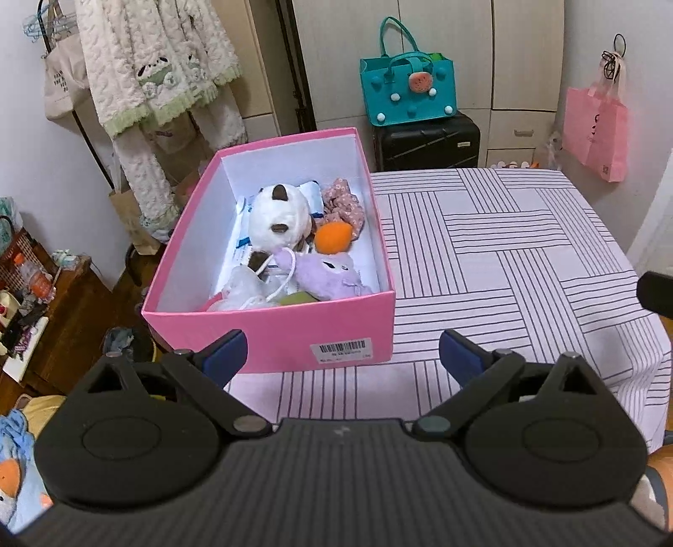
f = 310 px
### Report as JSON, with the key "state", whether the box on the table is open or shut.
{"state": "open"}

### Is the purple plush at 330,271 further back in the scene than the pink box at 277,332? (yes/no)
yes

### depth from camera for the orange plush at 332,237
0.358 meters

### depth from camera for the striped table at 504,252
0.360 meters

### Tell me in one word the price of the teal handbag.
Unknown

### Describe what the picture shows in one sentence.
A black gripper faces a table with a line-patterned cover, on which a pink box holds plush toys and other small items, in a room with bags, hanging clothes and cabinets.

